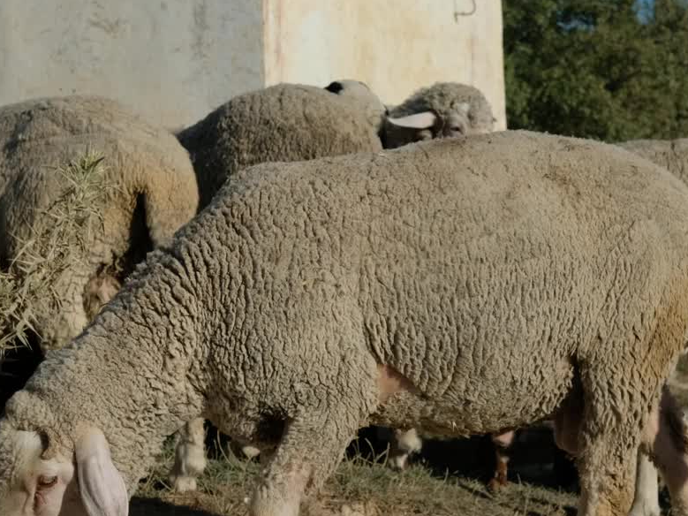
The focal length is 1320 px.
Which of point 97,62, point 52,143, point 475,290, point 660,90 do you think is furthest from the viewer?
point 660,90

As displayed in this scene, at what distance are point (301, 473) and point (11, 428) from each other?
1.04 metres

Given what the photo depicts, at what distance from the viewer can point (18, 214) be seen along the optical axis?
6309 mm

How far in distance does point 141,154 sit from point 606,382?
2530 mm

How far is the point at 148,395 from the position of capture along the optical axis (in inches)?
192

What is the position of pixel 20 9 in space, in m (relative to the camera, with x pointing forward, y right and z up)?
(9.94, -2.40, 1.85)

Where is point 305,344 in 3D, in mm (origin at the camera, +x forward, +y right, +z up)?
(4823, -141, -313)

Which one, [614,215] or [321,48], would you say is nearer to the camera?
[614,215]

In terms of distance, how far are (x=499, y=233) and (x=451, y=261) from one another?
0.72 ft

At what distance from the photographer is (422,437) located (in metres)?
9.43

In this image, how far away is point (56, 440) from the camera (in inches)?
186

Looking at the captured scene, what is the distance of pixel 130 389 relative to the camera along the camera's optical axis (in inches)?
191

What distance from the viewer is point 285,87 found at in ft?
24.4

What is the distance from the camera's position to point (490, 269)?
5001mm

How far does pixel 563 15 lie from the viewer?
19007mm

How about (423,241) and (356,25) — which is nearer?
(423,241)

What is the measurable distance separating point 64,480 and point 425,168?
70.5 inches

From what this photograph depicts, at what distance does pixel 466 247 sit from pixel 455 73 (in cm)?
724

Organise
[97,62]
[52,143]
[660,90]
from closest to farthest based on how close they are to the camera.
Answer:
[52,143] → [97,62] → [660,90]

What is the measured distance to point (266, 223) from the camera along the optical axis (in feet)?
16.4

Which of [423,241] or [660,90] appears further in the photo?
[660,90]

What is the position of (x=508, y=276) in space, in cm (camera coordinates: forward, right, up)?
(501, 63, -7)

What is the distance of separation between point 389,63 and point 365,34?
466 millimetres
